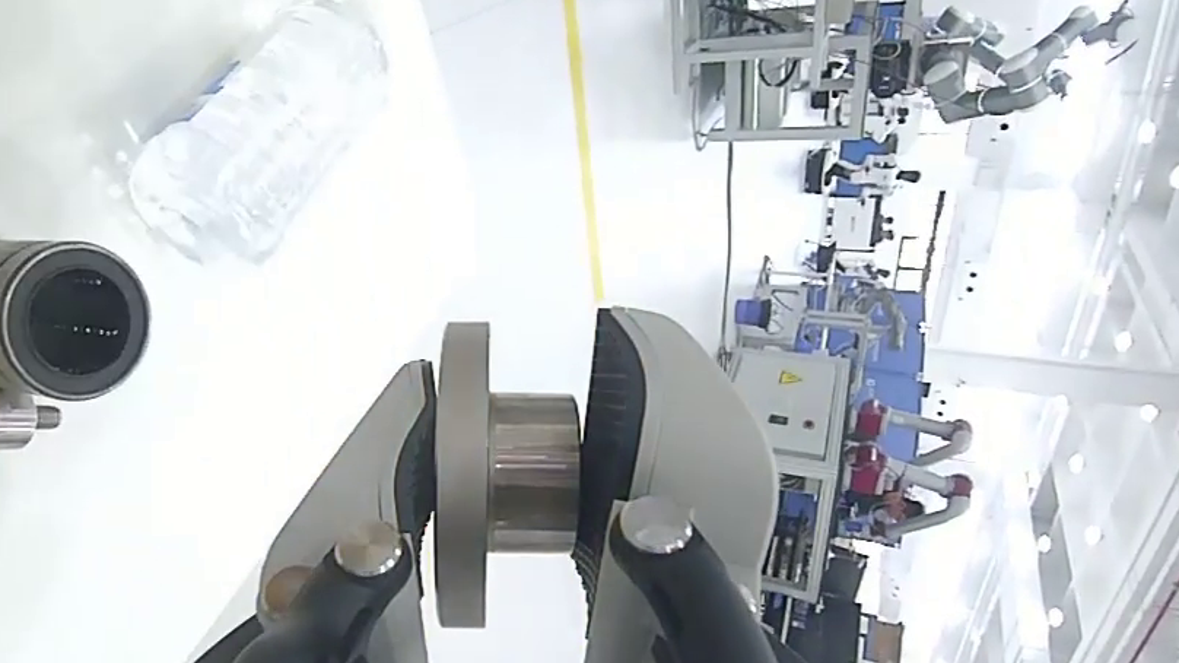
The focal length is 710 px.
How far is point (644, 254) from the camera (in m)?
3.331
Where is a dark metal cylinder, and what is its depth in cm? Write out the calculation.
Position in the image: (57, 322)
Endpoints: (19, 391), (22, 242)
Span in the image = √((22 − 19)² + (391 − 242)²) = 149 px
Actual span ≈ 4.6 cm
Depth = focal length × actual span / span in the image = 710 × 4.6 / 149 = 21.9 cm
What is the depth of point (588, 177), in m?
2.652
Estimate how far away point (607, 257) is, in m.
2.902
